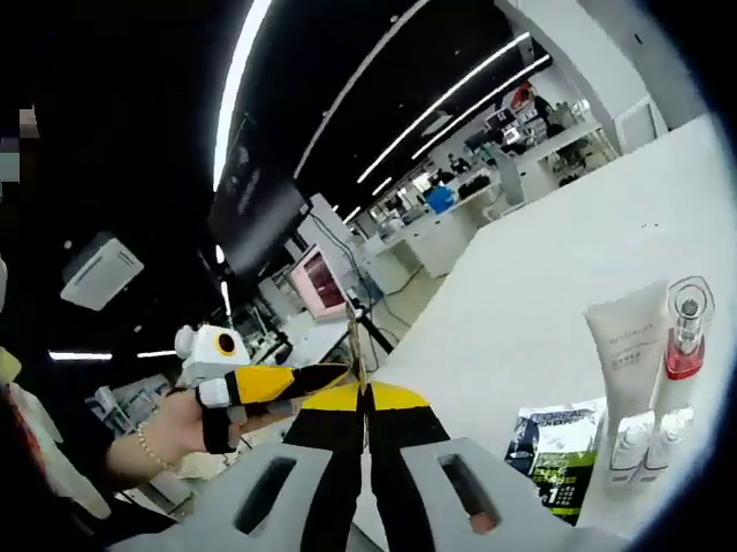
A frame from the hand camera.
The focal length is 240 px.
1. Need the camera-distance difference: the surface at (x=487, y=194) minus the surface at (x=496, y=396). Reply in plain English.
From the camera, the surface at (x=487, y=194) is more distant than the surface at (x=496, y=396) by 201.4 cm.
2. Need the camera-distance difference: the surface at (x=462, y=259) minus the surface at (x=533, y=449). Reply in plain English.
From the camera, the surface at (x=462, y=259) is more distant than the surface at (x=533, y=449) by 74.8 cm.
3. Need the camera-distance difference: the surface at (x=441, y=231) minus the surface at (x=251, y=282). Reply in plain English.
From the camera, the surface at (x=441, y=231) is more distant than the surface at (x=251, y=282) by 177.8 cm.
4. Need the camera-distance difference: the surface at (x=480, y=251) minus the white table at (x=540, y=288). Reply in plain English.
From the camera, the surface at (x=480, y=251) is more distant than the white table at (x=540, y=288) by 42.7 cm.
